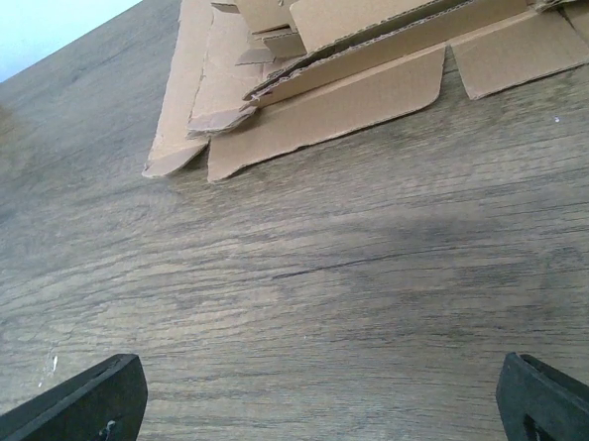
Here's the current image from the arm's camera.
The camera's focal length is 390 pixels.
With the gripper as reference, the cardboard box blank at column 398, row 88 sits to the right.
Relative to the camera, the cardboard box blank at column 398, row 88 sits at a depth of 22 cm.
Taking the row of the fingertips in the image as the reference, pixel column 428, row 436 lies below it.
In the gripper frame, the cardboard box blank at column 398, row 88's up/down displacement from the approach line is 6 cm up.
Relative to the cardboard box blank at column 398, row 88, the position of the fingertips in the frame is lower.
